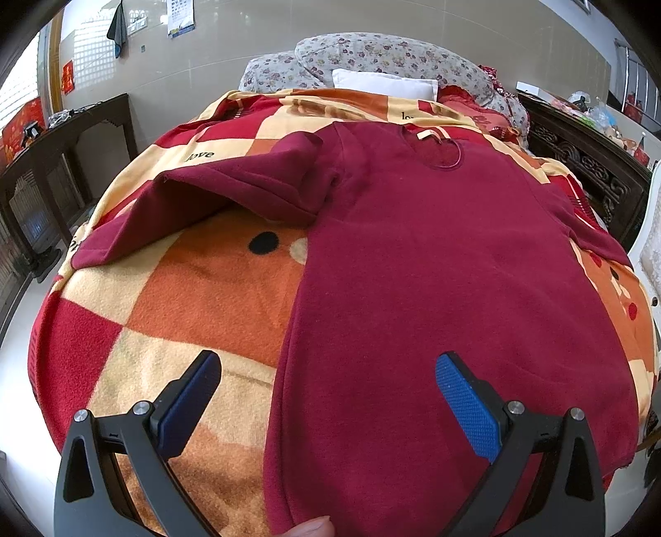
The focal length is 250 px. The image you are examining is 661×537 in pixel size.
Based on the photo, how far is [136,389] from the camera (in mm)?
122

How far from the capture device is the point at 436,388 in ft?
0.448

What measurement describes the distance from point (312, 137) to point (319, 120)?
14.6 cm

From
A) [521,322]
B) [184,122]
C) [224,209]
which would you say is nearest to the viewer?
[521,322]

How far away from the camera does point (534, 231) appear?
0.242m

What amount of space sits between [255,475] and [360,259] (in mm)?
173

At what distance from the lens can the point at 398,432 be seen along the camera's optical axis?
0.119 meters

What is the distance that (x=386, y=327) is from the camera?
0.547 ft

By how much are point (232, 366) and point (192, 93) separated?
158.4 centimetres

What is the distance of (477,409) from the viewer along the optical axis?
0.225ft

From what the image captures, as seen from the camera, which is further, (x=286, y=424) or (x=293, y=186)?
(x=293, y=186)

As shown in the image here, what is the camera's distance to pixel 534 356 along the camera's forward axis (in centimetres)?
14.4

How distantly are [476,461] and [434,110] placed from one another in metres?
0.724

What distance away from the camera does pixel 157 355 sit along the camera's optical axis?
0.142 metres

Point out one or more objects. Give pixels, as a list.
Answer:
- dark side table (50, 165)

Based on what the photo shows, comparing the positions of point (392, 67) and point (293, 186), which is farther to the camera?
point (392, 67)

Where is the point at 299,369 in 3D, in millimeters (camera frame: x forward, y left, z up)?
(142, 18, -53)

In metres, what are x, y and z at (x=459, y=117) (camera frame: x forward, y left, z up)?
(0.531, -0.359, 0.443)
